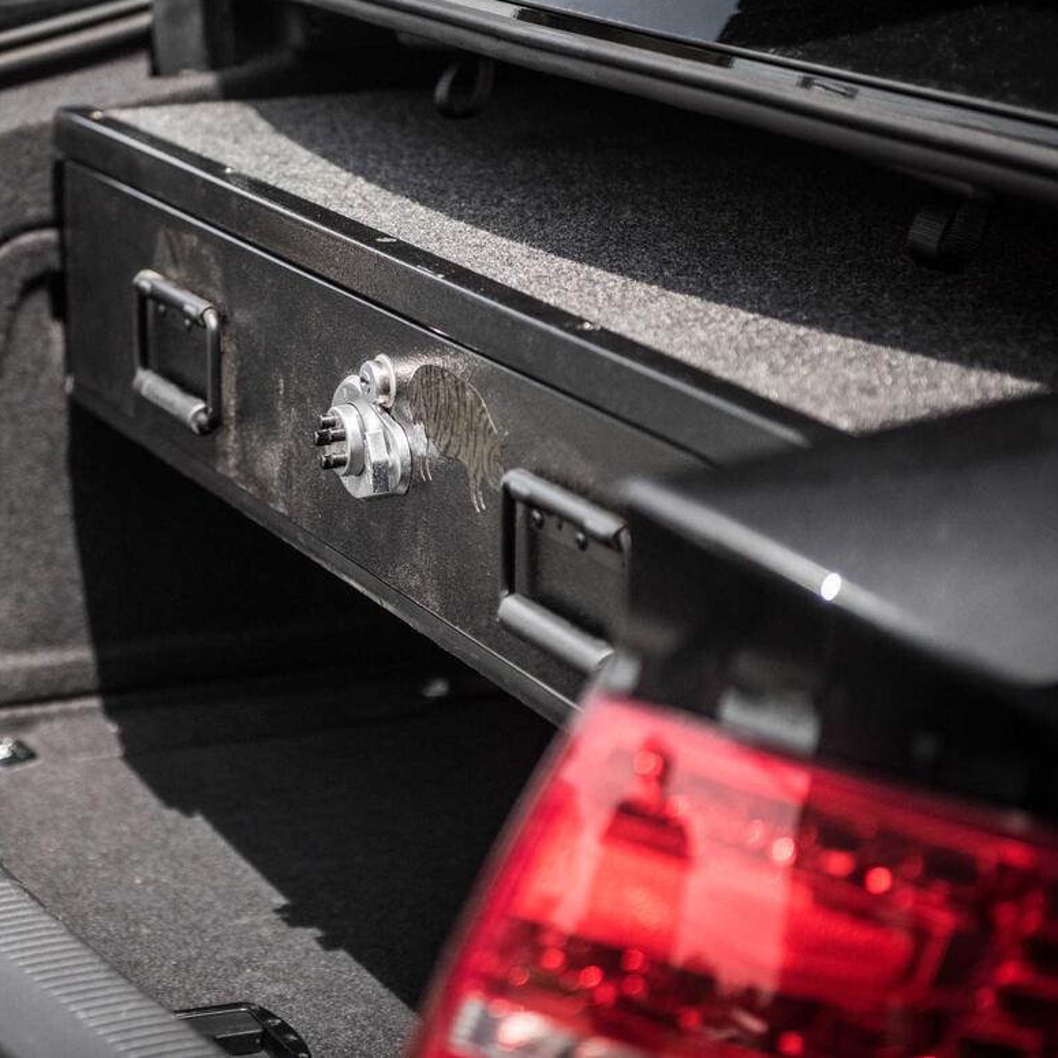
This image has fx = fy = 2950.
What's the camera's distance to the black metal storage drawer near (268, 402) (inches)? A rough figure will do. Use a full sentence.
The black metal storage drawer near (268, 402) appears at a camera distance of 69 inches.
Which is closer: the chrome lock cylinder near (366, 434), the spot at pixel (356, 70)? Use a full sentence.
For the chrome lock cylinder near (366, 434) versus the spot at pixel (356, 70), closer to the camera is the chrome lock cylinder near (366, 434).
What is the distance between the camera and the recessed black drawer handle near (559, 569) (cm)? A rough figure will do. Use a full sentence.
The recessed black drawer handle near (559, 569) has a depth from the camera of 152 centimeters.
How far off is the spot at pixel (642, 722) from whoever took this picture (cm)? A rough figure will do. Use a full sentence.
The spot at pixel (642, 722) sits 119 centimeters from the camera.
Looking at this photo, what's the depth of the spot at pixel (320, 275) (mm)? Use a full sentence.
The spot at pixel (320, 275) appears at a camera distance of 1672 millimeters.
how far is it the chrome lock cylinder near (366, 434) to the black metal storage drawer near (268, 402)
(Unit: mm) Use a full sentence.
The chrome lock cylinder near (366, 434) and the black metal storage drawer near (268, 402) are 143 millimeters apart.
